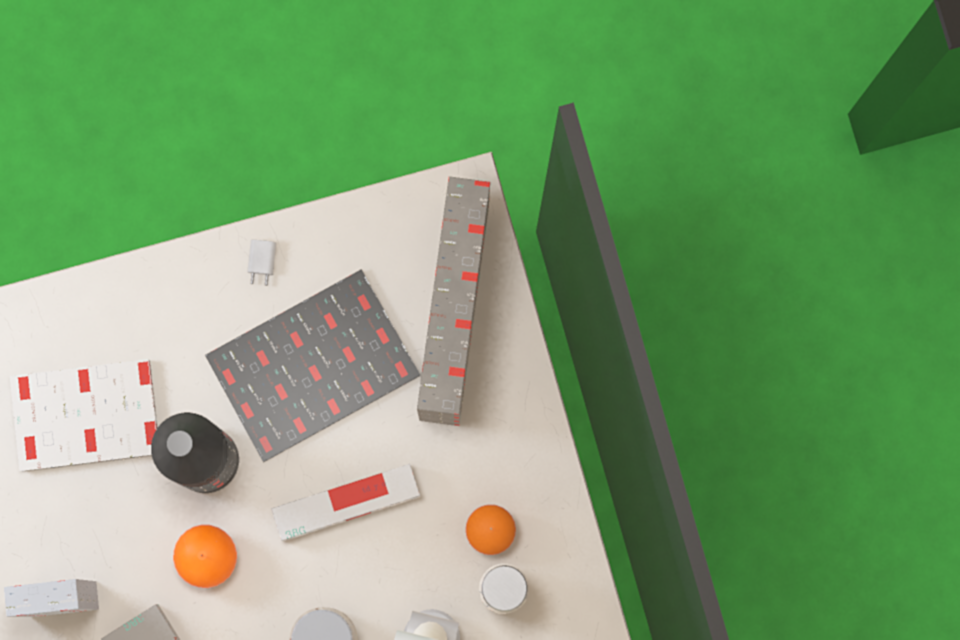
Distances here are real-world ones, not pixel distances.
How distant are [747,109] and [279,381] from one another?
1.307 metres

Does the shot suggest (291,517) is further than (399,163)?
No

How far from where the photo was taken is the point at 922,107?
3986 mm

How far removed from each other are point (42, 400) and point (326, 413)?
1.220 ft

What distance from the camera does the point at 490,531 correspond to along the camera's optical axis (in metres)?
3.267

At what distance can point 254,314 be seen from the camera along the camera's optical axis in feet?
11.020

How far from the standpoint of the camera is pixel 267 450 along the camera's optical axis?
332.8cm

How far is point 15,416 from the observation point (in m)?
3.322

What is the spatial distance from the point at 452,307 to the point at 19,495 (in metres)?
0.640

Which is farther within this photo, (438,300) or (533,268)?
(533,268)

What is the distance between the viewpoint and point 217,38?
4346mm

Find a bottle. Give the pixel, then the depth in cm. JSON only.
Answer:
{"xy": [194, 453], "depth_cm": 305.5}

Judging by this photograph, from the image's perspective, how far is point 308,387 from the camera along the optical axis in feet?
10.952

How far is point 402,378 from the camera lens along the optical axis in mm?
3340

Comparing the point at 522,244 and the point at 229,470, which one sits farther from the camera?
the point at 522,244

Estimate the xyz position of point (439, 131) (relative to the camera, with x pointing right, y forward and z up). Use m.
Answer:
(-0.069, 4.329, 0.321)

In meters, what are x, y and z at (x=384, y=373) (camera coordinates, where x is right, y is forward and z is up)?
(-0.126, 3.341, -0.070)

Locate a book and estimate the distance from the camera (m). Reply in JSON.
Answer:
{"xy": [84, 415], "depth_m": 3.322}

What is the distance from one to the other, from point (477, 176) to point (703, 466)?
105.5cm
